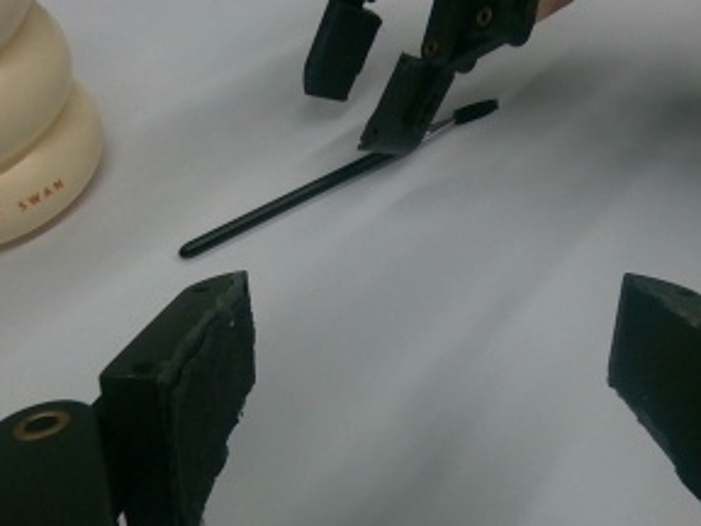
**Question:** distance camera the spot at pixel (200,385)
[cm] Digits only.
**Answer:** 7.7

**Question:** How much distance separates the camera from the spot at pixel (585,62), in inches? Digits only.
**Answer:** 12.1

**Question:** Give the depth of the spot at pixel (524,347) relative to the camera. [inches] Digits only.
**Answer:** 7.8

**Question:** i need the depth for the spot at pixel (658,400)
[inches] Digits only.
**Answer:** 3.3

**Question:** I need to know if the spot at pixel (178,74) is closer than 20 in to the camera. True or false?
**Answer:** True

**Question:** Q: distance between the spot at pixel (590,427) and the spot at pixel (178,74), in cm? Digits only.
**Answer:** 26.0

